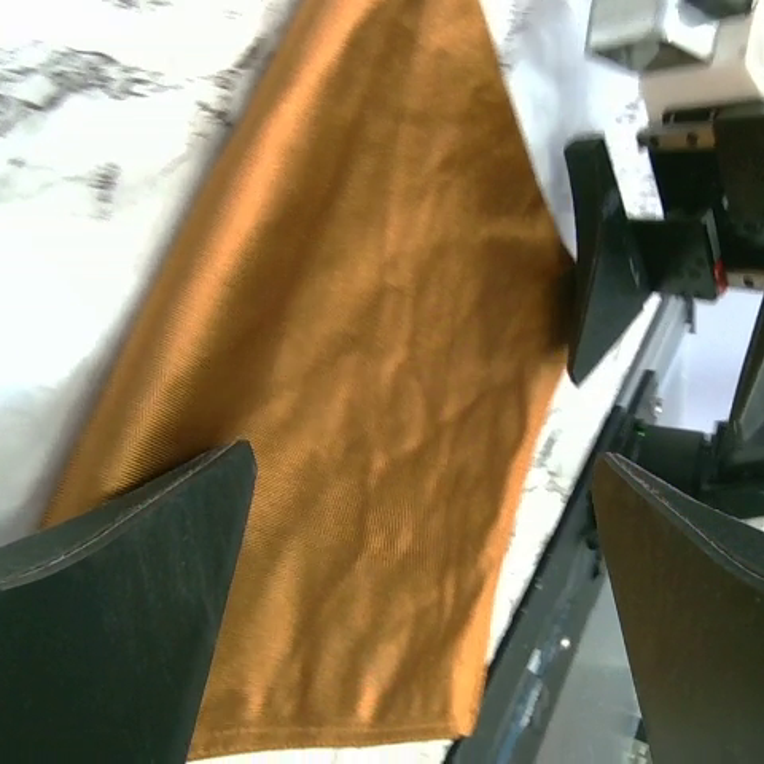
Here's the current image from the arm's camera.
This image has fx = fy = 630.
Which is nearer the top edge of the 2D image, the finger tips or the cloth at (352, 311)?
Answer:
the cloth at (352, 311)
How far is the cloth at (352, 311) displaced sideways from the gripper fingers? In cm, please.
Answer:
left by 2.1 centimetres
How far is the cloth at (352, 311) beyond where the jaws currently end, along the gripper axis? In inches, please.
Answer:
about 2.3 inches
